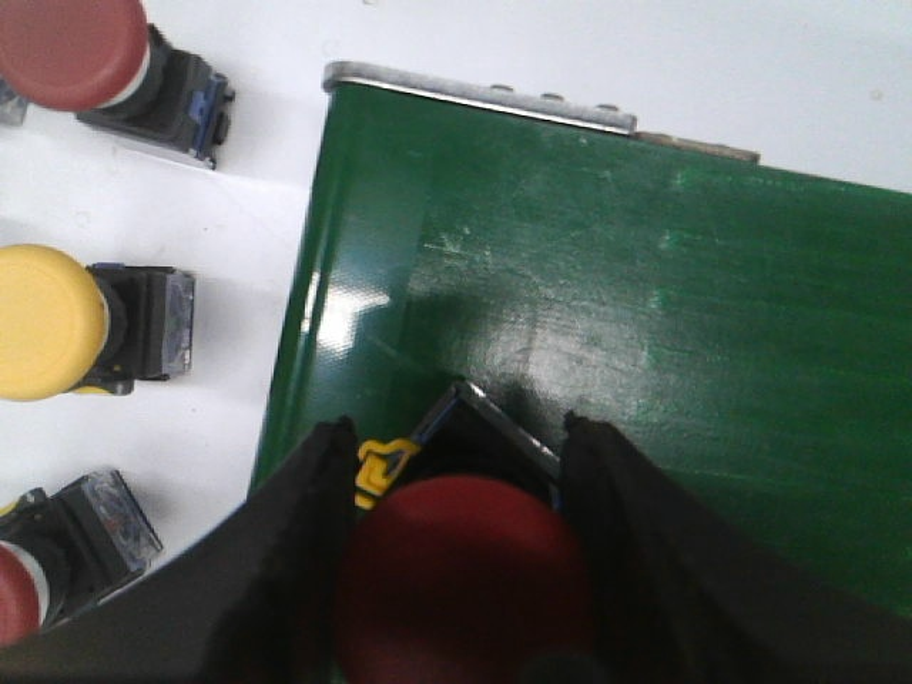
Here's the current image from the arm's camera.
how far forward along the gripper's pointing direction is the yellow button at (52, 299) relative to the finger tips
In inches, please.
2.6 in
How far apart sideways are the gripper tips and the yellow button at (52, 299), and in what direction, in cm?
left by 9.6 cm
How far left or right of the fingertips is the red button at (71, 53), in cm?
left by 9.3 cm
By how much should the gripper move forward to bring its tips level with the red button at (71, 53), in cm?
8.9 cm
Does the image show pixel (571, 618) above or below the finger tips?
below
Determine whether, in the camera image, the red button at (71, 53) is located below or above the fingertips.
above
